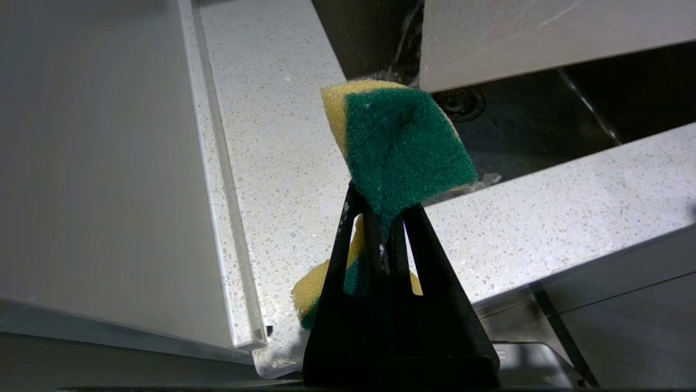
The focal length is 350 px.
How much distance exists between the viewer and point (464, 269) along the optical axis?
0.308 metres

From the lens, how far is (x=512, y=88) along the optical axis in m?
0.721

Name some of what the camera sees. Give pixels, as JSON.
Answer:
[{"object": "green-and-yellow sponge", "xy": [403, 141]}, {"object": "drain", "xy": [463, 103]}, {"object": "board", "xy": [543, 38]}]

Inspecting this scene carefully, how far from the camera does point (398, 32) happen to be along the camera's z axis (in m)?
0.669

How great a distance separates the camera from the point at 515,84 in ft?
2.388

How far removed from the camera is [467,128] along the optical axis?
2.214 ft

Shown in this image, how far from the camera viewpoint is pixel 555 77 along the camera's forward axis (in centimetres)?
72.8
